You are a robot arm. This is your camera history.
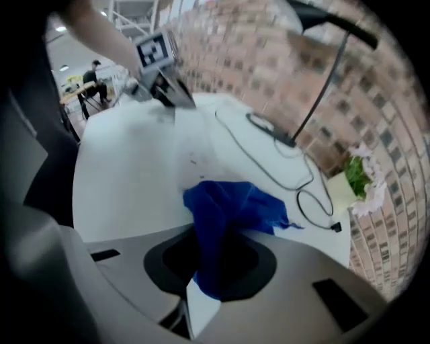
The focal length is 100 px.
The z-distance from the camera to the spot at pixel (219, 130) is 25 cm.
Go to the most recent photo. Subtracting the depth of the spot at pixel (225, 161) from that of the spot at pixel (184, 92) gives 3 cm.
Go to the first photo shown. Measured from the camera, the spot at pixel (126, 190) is 11 cm away.
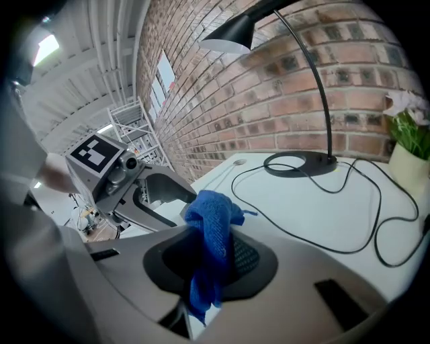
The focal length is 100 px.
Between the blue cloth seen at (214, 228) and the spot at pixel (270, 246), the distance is 11 cm.
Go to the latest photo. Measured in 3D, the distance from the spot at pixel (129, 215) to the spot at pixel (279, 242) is 20 cm.
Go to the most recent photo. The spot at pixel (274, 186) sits 22 cm from the camera.
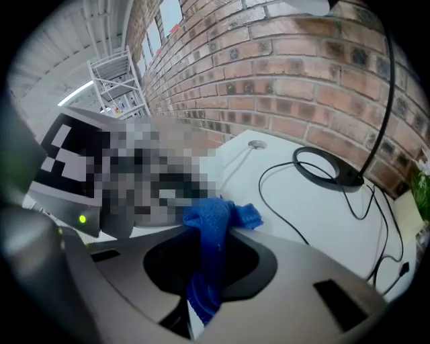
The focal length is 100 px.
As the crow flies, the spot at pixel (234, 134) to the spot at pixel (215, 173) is 31 cm.
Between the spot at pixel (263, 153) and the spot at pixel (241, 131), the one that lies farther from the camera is the spot at pixel (241, 131).
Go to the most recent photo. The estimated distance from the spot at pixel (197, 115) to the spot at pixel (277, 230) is 66 cm.
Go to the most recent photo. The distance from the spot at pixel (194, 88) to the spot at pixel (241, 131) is 35 cm.
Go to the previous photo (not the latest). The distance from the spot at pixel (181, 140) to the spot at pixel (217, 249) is 103 cm.
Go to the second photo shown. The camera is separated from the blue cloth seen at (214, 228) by 7 cm.
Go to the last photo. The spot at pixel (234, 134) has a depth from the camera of 47 cm.
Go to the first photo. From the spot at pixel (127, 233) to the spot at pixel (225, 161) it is 18 cm.
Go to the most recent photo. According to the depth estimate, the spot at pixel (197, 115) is 58 cm from the camera.
